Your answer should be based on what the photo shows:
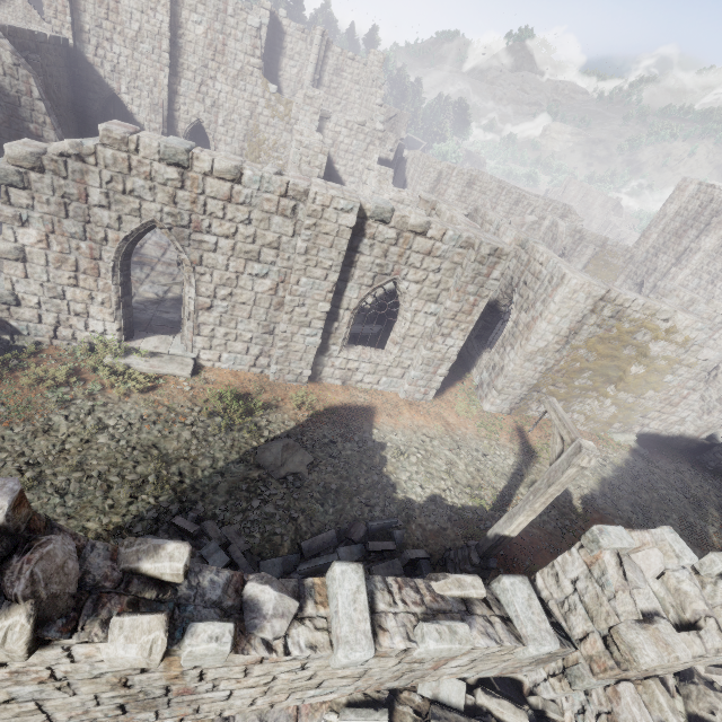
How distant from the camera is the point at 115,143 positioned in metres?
8.13

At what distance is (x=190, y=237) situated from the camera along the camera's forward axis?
9602mm

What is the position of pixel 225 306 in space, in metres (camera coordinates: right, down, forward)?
(-4.12, -1.66, 10.95)

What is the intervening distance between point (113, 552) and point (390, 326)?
1466cm

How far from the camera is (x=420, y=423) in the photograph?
13.1 m

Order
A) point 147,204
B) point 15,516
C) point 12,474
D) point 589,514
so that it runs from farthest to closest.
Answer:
point 589,514, point 147,204, point 12,474, point 15,516

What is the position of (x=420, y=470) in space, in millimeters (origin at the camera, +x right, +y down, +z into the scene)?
(1826, 3392, 11133)

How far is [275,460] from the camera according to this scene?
9555 mm

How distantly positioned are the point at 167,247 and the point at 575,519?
19.8 m

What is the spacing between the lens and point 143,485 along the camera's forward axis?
8.19 metres

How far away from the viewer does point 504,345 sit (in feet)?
47.7

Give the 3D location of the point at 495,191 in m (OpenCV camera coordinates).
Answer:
(11.94, -15.04, 31.98)

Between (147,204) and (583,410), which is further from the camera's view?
(583,410)

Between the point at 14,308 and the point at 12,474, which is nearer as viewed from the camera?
the point at 12,474

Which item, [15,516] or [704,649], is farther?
[704,649]

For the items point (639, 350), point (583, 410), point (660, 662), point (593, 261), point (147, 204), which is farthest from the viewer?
point (593, 261)

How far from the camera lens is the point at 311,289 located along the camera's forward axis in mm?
10648

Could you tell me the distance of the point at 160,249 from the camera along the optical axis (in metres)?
16.7

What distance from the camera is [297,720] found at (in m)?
4.54

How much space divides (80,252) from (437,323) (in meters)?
10.4

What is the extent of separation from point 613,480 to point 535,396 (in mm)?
4013

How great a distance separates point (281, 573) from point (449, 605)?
4.50 m

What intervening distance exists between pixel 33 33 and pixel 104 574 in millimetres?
27313
